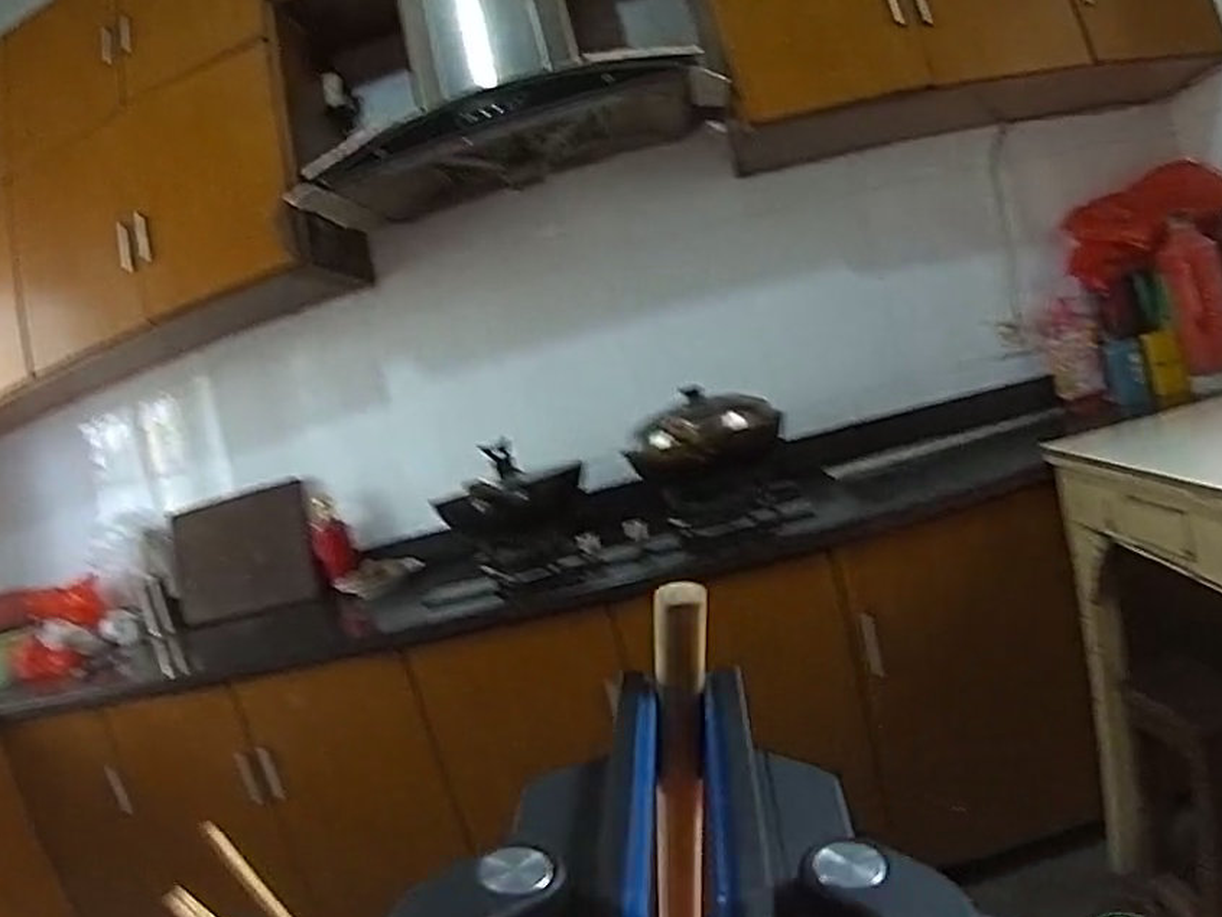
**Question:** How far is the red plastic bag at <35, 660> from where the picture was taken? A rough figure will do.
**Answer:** roughly 1.81 metres

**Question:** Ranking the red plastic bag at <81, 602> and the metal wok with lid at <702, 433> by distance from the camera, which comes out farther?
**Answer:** the red plastic bag

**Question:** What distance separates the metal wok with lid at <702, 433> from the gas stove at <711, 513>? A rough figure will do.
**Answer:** roughly 0.16 metres

